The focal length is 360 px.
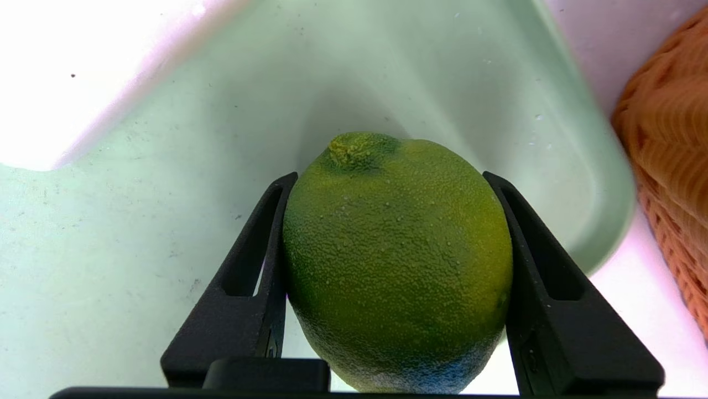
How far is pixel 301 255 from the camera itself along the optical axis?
91 mm

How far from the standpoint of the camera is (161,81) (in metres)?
0.110

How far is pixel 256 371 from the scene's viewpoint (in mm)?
62

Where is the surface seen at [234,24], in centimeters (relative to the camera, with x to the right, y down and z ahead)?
(-3.7, -5.4, 10.8)

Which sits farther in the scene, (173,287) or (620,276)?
(620,276)

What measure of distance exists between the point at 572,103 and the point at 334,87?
8.8 cm

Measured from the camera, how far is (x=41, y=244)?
120mm

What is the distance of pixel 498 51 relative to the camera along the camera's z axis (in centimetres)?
12.3

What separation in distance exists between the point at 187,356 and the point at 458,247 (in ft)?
0.198

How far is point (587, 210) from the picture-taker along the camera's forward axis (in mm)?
151

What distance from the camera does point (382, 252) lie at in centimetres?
8.3

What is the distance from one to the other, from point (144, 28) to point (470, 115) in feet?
0.350

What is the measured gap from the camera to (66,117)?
0.345 feet

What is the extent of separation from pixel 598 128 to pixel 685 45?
3.5cm

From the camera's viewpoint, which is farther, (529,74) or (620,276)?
(620,276)

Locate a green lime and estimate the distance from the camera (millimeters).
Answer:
(398, 265), 81 millimeters

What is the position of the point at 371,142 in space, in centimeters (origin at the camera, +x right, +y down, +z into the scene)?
(0.4, -1.6, 9.6)

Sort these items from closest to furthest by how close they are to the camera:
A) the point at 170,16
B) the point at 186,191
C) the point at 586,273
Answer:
1. the point at 170,16
2. the point at 186,191
3. the point at 586,273
